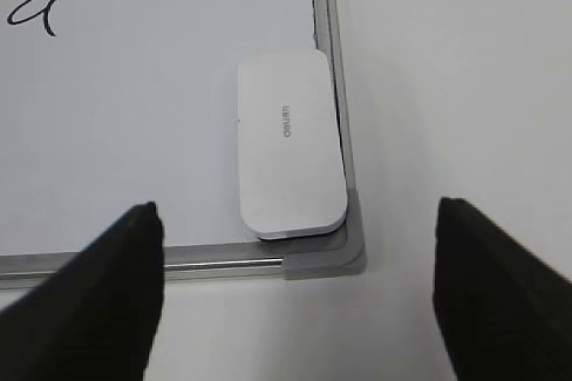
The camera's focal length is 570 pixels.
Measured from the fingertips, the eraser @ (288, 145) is 243 mm away.
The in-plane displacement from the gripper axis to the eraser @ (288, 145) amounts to 1 mm to the left and 94 mm down.
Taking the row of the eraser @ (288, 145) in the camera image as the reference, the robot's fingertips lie below it.
